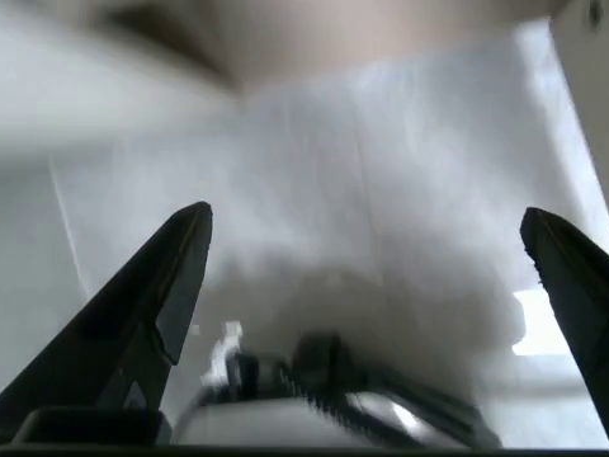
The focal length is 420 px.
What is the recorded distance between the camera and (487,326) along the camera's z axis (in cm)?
61.3

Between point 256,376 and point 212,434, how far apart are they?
3.07 inches

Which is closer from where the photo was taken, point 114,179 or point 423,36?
point 423,36

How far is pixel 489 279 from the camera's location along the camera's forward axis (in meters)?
0.601

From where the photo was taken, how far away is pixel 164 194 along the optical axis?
2.353 feet

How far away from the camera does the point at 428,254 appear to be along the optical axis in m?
0.618

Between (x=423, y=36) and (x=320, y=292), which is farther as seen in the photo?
(x=320, y=292)

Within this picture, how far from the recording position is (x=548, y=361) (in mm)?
600

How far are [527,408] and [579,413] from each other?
78 millimetres

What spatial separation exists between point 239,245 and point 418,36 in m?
0.413

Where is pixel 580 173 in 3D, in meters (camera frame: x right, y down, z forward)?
(0.389, -0.078, 0.550)

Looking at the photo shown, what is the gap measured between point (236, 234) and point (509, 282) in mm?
434

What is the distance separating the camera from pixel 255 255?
0.689m

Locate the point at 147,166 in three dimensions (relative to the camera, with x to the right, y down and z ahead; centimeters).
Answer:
(-26.0, -10.3, 71.6)

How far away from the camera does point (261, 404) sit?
1.502ft

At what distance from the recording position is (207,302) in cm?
72.7

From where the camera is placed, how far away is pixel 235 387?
48.5 centimetres

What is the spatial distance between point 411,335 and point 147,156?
523 millimetres

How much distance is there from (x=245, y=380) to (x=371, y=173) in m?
0.341

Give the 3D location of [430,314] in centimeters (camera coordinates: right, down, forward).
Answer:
(19.7, 13.4, 63.0)

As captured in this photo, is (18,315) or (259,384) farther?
(18,315)
